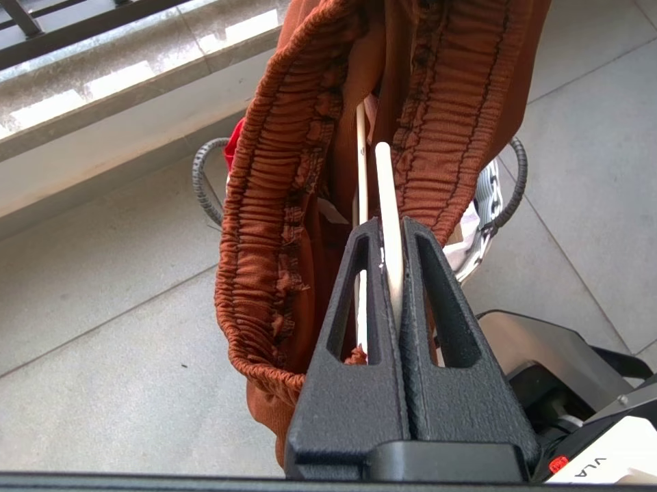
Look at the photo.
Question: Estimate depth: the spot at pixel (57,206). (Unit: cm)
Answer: 90.1

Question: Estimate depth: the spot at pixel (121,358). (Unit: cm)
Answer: 84.9

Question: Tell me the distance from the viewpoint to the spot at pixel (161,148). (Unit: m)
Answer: 0.893

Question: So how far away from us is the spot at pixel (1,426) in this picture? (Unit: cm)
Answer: 81.3

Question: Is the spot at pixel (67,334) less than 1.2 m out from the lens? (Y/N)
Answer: Y

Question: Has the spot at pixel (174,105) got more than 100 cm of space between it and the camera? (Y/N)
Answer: N

